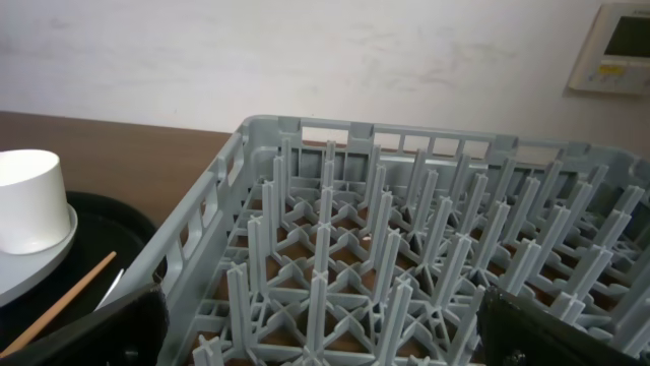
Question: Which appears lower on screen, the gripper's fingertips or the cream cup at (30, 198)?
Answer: The gripper's fingertips.

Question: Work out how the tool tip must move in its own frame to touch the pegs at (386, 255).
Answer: Right 5.1 cm / down 9.4 cm / forward 14.7 cm.

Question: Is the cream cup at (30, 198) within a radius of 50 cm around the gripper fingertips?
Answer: Yes.

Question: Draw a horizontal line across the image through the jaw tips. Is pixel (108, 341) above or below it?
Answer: Below.

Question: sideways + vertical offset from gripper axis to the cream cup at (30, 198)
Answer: Left 25.8 cm / down 6.2 cm.

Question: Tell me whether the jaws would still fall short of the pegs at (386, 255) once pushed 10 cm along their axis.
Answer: Yes.

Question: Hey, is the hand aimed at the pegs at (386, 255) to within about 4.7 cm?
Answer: No.

